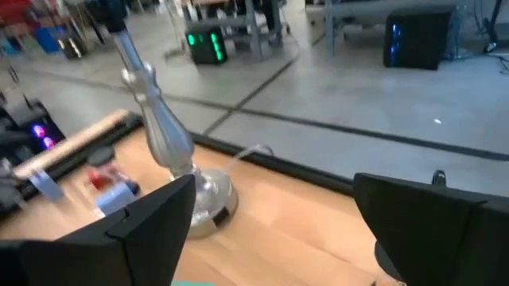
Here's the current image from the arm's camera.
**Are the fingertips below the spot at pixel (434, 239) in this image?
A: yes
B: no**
B: no

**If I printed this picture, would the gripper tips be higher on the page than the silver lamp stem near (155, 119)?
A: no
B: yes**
A: no

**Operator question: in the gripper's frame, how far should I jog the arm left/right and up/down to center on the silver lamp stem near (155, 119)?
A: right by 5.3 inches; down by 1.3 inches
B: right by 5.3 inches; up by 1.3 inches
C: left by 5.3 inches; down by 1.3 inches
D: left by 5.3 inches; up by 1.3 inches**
C: left by 5.3 inches; down by 1.3 inches

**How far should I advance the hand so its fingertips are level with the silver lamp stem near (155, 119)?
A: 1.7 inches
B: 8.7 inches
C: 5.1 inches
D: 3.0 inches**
B: 8.7 inches

